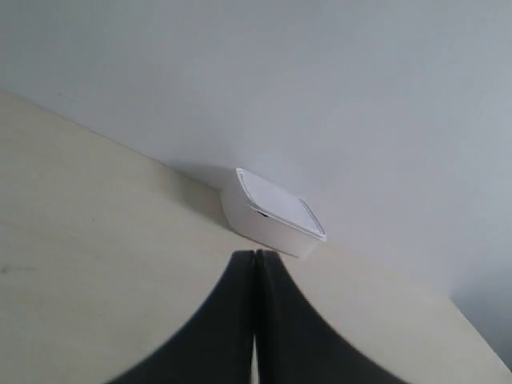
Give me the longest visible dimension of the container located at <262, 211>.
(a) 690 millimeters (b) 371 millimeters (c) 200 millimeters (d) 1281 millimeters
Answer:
c
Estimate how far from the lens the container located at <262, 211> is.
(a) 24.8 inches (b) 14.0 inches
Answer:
a
